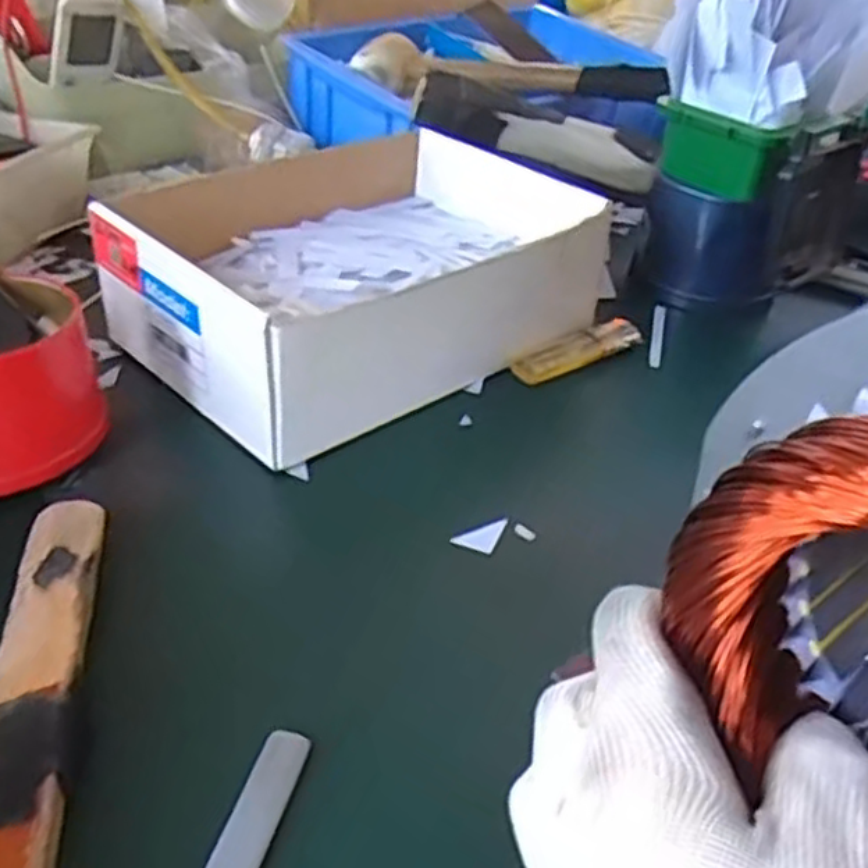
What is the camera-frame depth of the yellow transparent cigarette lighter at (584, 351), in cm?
52.0
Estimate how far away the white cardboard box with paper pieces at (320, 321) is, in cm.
51.9
